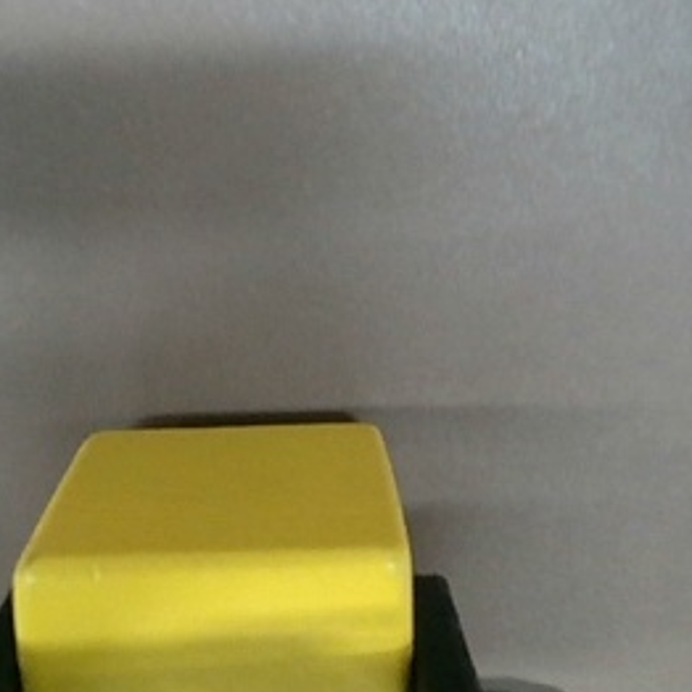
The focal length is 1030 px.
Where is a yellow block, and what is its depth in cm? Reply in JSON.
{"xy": [212, 579], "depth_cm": 12.5}
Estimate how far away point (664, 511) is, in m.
0.18
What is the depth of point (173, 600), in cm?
12.5
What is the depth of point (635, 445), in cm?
17.6
